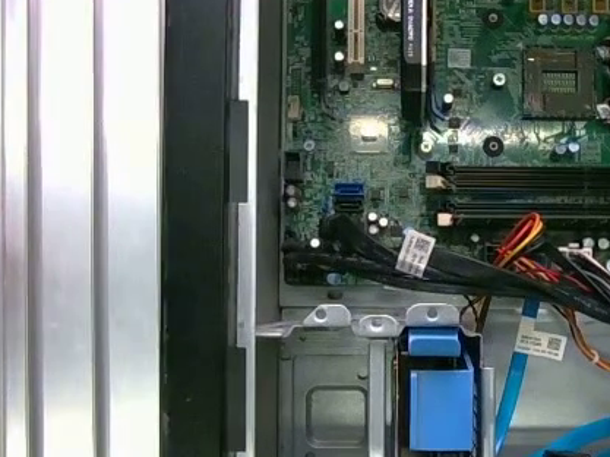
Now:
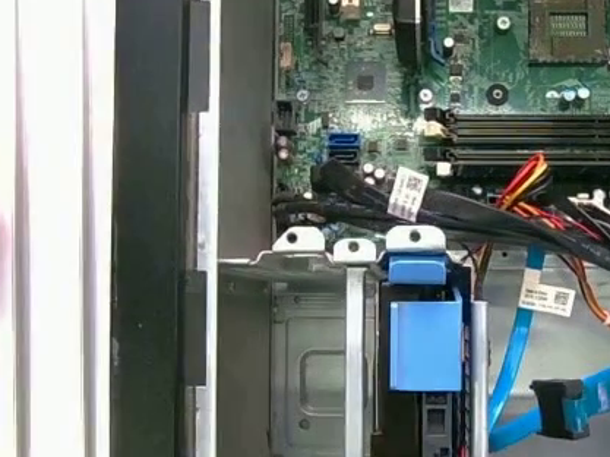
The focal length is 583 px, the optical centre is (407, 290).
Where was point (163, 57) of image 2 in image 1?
[207, 156]
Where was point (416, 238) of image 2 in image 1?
[433, 314]
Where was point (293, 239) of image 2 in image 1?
[321, 315]
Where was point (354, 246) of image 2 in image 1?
[377, 322]
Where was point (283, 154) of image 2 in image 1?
[291, 203]
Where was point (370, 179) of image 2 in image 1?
[374, 227]
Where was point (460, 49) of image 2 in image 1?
[458, 103]
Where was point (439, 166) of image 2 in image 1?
[440, 216]
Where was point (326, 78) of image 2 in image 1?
[332, 129]
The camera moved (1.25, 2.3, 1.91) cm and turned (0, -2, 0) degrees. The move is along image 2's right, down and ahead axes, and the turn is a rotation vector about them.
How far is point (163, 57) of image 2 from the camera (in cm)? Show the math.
In image 1: (207, 156)
Lens distortion: small
With the camera's turn undone = (207, 156) rotated by (0, 2, 0) degrees = (229, 158)
Shift in y = 158 - 57 = 101 px
Pixels from centre = 158 - 290 = -132 px
Depth = (focal length × move down - pixels from centre × move ahead) / shift = (583 × 2.3 - (-132) × 1.91) / 101 = (1340.9 - (-252.12)) / 101 = 1593.02 / 101 = 15.8 cm
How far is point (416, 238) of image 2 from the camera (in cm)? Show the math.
In image 1: (433, 314)
Lens distortion: small
With the camera's turn undone = (433, 314) rotated by (0, 2, 0) degrees = (453, 314)
Shift in y = 314 - 238 = 76 px
Pixels from centre = 314 - 290 = 24 px
Depth = (focal length × move down - pixels from centre × move ahead) / shift = (583 × 2.3 - 24 × 1.91) / 76 = (1340.9 - 45.84) / 76 = 1295.06 / 76 = 17.0 cm
